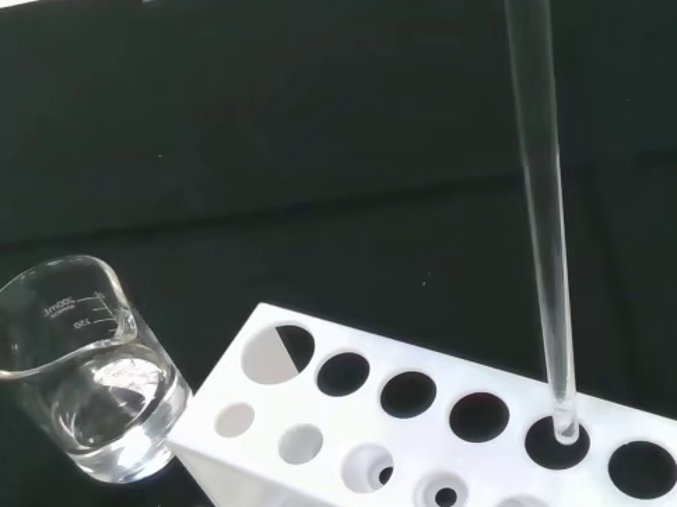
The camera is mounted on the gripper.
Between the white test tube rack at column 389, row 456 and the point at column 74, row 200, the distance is 0.373 m.
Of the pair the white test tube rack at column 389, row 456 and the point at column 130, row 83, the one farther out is the point at column 130, row 83.
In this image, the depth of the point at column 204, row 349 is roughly 0.480 m.
